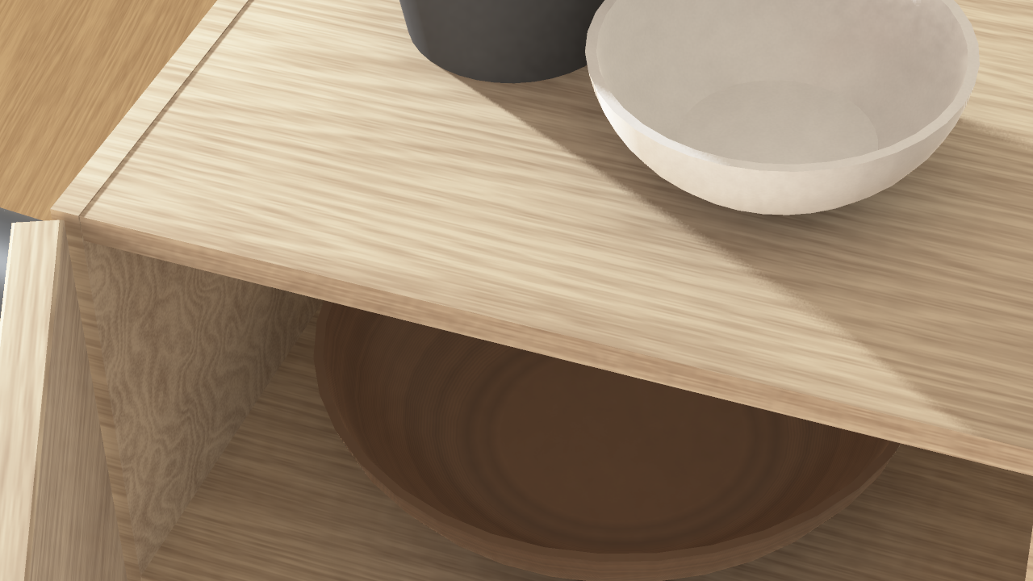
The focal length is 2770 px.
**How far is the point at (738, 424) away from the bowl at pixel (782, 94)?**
They're about 5.6 inches apart.

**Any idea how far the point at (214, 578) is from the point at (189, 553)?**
My estimate is 0.5 inches.

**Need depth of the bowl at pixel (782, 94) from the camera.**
Looks like 30.4 inches.

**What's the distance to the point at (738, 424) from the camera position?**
It's 34.5 inches away.

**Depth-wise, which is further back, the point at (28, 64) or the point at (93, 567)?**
Looks like the point at (28, 64).

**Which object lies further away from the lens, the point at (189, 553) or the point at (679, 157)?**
the point at (189, 553)

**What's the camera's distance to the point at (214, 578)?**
About 33.0 inches.

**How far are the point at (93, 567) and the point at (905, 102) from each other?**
roughly 10.1 inches

